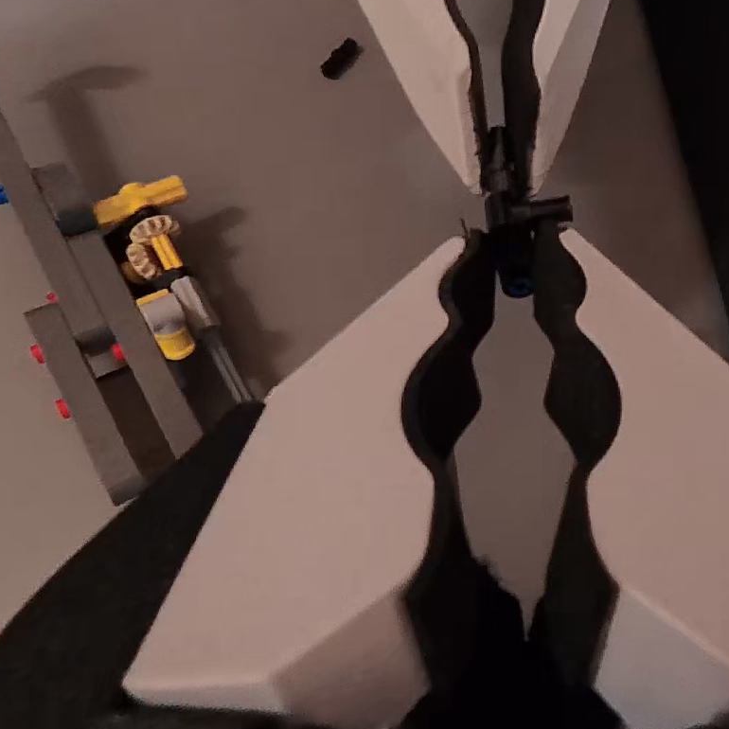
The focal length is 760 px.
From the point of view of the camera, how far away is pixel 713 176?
212 mm

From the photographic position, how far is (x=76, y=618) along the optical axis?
0.255ft

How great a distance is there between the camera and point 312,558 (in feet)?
0.26

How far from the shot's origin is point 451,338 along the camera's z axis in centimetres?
10.7

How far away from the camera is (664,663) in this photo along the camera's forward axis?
6.4cm

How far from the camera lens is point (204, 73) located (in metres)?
0.27

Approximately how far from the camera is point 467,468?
20.0cm
